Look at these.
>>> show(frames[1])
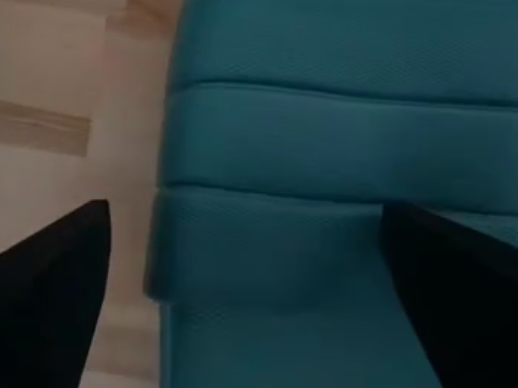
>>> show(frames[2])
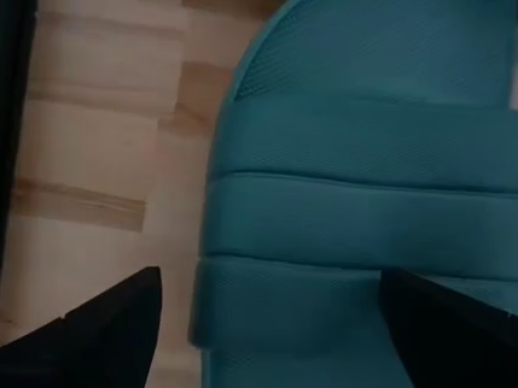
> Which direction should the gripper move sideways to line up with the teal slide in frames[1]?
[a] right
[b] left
a
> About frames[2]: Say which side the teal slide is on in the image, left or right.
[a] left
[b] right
b
